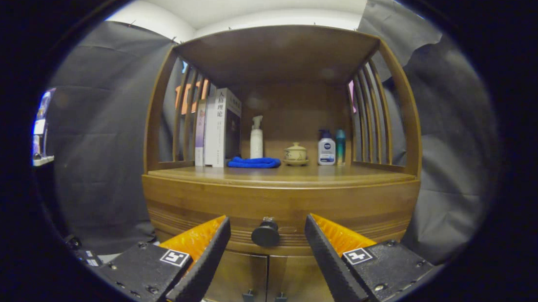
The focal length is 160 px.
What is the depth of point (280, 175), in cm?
29.6
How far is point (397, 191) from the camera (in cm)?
18.2
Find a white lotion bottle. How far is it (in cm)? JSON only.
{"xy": [256, 132], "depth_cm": 54.0}
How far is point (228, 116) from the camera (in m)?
0.458
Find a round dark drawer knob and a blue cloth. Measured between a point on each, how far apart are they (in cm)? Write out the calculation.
Round dark drawer knob: at (264, 236), depth ≈ 17.2 cm
Blue cloth: at (264, 162), depth ≈ 43.2 cm
Gap across the image ≈ 9.6 cm
Depth gap = 43.2 − 17.2 = 26.0 cm
Distance = √(gap across the image² + depth gap²) = √(9.6² + 26.0²) = 27.7 cm
